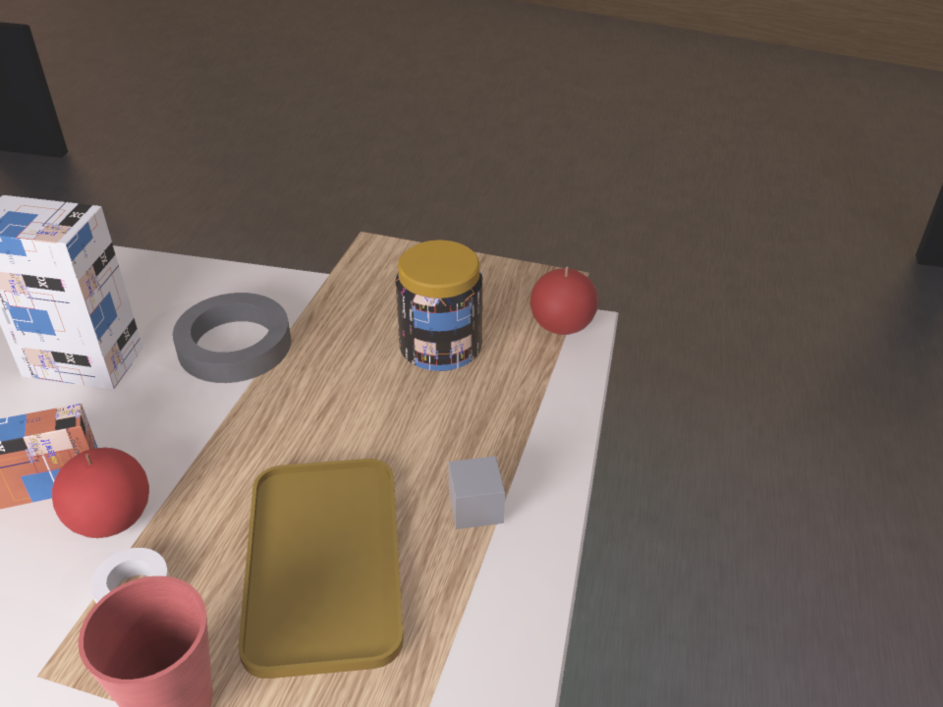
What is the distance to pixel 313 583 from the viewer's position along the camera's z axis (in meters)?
0.702

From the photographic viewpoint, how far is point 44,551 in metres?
0.728

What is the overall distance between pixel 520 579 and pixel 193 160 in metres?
2.187

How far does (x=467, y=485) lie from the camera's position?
72.9 centimetres

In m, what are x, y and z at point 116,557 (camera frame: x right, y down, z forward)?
(-0.266, 0.153, 0.700)

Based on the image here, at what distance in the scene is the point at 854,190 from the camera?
98.61 inches

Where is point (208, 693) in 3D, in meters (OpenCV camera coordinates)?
(-0.174, 0.225, 0.619)

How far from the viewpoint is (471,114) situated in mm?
2832

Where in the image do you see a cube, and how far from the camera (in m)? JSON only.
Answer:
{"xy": [476, 492], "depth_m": 0.724}

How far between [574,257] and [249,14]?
1883mm

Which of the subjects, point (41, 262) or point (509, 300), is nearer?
point (41, 262)

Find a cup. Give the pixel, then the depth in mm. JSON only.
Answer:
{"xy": [149, 644], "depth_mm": 630}

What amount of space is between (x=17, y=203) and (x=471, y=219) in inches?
64.54

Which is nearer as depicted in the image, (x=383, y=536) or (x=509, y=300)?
(x=383, y=536)

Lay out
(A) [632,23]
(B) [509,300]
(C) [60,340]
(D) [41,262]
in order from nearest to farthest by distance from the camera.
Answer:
(D) [41,262]
(C) [60,340]
(B) [509,300]
(A) [632,23]

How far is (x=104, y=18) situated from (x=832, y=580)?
3.117m

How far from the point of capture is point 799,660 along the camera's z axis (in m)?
1.440

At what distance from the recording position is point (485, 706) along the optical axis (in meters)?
0.632

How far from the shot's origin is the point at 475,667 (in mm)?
654
